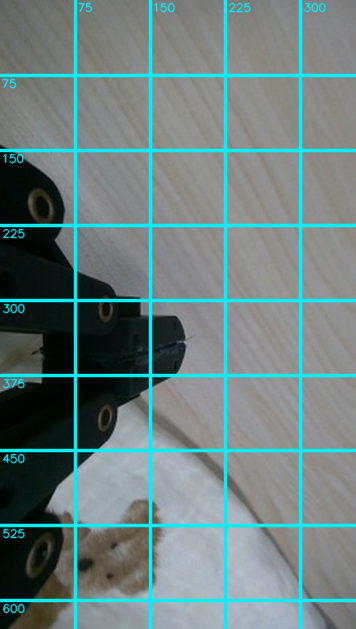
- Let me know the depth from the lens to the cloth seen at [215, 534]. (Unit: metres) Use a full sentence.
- The estimated depth of the cloth seen at [215, 534] from the camera is 0.143 m.
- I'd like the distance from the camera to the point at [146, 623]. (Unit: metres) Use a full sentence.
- In camera coordinates, the point at [146, 623] has a depth of 0.131 m.
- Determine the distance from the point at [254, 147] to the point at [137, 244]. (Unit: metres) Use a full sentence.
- The distance separating the point at [254, 147] and the point at [137, 244] is roughly 0.084 m.
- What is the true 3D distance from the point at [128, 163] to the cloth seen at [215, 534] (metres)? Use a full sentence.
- Measured in 3D, the distance from the point at [128, 163] to the cloth seen at [215, 534] is 0.164 m.
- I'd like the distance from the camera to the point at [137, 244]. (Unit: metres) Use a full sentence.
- The point at [137, 244] lies at roughly 0.131 m from the camera.
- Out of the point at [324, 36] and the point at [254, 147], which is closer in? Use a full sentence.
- Between the point at [254, 147] and the point at [324, 36], the nearer to the camera turns out to be the point at [254, 147].
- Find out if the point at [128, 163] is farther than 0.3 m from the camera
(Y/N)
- N
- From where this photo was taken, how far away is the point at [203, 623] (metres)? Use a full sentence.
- From the lens, the point at [203, 623] is about 0.143 m away.
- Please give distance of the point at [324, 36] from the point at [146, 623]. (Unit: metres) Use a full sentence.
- The point at [146, 623] lies at a distance from the point at [324, 36] of about 0.312 m.
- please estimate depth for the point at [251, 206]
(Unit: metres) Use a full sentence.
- Looking through the camera, the point at [251, 206] is about 0.160 m away.
